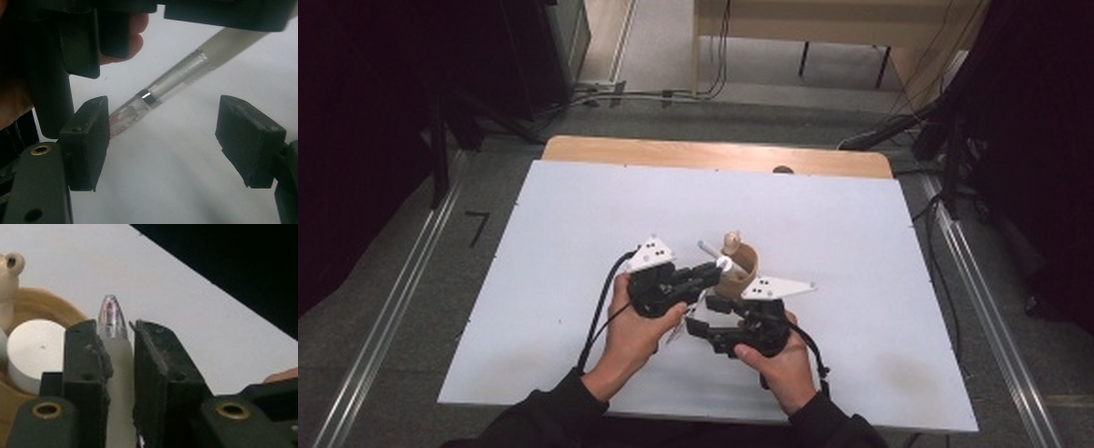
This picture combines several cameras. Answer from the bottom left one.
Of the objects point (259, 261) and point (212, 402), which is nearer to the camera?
point (212, 402)

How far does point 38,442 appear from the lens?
6.1 centimetres

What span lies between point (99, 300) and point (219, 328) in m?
0.142

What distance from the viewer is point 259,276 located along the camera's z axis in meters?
1.034

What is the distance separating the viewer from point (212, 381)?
34.5cm

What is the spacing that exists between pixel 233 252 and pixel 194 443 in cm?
101.8

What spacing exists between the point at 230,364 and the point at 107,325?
0.291m

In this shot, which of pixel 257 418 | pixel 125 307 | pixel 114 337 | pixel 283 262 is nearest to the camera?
pixel 257 418

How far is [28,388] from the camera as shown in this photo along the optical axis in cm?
13.8

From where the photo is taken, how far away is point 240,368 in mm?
386

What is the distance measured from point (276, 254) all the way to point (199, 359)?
0.725 meters

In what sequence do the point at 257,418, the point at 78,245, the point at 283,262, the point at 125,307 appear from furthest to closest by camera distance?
the point at 283,262 > the point at 78,245 > the point at 125,307 > the point at 257,418

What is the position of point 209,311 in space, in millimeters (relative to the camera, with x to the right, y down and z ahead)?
(66, -28, 449)

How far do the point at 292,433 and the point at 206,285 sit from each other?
1.258ft

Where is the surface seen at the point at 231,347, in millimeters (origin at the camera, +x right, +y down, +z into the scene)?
(82, 12, 407)

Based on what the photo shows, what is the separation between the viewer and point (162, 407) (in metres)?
0.080

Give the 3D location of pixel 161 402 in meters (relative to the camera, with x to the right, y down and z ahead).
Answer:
(0.002, 0.014, 0.081)

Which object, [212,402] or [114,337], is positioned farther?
[114,337]

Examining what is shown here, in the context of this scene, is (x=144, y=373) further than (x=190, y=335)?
No

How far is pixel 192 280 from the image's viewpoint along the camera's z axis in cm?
49.7

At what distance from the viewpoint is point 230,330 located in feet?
1.433

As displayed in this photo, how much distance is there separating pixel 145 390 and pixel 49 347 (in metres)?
0.062

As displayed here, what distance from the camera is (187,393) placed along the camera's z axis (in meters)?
0.079
